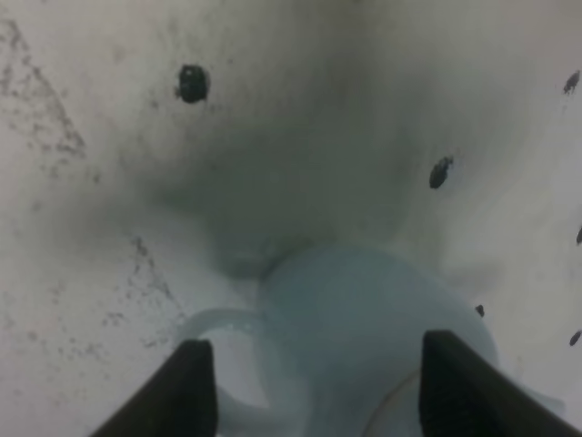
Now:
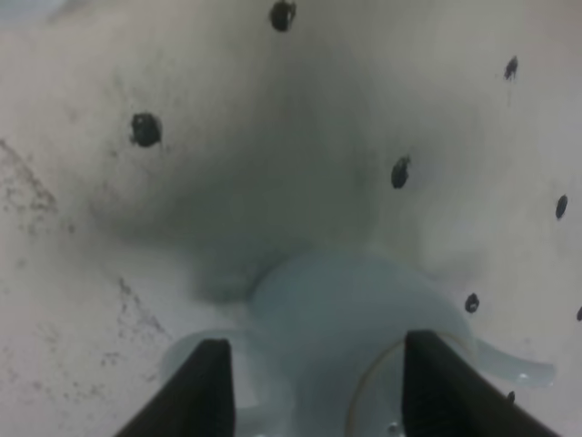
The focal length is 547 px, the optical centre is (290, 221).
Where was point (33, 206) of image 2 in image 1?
[59, 147]
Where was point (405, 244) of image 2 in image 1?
[427, 246]
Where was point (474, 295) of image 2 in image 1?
[481, 306]
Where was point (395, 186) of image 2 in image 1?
[431, 185]
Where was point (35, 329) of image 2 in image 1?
[39, 277]
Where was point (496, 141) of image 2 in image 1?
[538, 155]
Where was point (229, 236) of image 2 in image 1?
[256, 211]
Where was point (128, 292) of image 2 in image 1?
[144, 254]
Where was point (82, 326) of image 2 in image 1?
[89, 281]
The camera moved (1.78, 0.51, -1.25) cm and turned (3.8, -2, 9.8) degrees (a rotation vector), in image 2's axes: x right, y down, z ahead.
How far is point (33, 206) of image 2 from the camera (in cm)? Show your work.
Same point in image 1: (59, 147)
Lens distortion: small
Corrected for the turn = (59, 147) rotated by (-3.8, 2, -9.8) degrees = (76, 222)
Parallax in x = 76 - 33 = 43 px
Pixels from centre = 76 - 290 = -214 px
Depth = (focal length * move right - pixels from centre * move ahead) / parallax = (547 * 1.78 - (-214) * (-1.25)) / 43 = (973.66 - 267.5) / 43 = 706.16 / 43 = 16.4 cm
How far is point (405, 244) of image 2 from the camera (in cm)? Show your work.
Same point in image 1: (427, 246)
Lens distortion: small
Corrected for the turn = (427, 246) rotated by (-3.8, 2, -9.8) degrees = (453, 257)
Parallax in x = 453 - 405 = 48 px
Pixels from centre = 453 - 290 = 163 px
Depth = (focal length * move right - pixels from centre * move ahead) / parallax = (547 * 1.78 - 163 * (-1.25)) / 48 = (973.66 - (-203.75)) / 48 = 1177.41 / 48 = 24.5 cm
